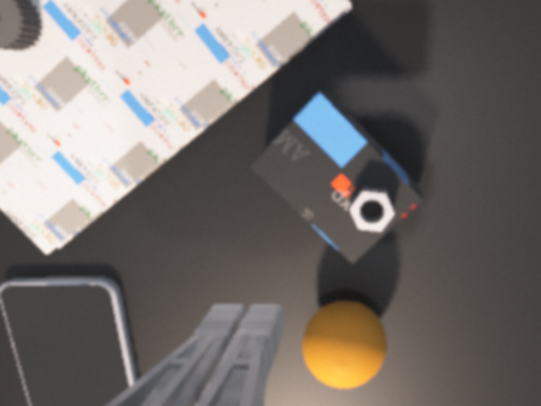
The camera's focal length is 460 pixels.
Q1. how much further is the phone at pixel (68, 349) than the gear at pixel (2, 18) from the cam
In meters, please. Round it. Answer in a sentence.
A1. My estimate is 0.07 m.

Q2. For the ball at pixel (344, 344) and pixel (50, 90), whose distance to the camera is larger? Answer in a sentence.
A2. Pixel (50, 90) is farther.

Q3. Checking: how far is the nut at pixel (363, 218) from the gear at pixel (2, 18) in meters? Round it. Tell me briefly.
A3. Roughly 0.20 m.

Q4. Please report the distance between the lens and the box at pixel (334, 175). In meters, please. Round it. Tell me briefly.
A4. Estimated at 0.23 m.

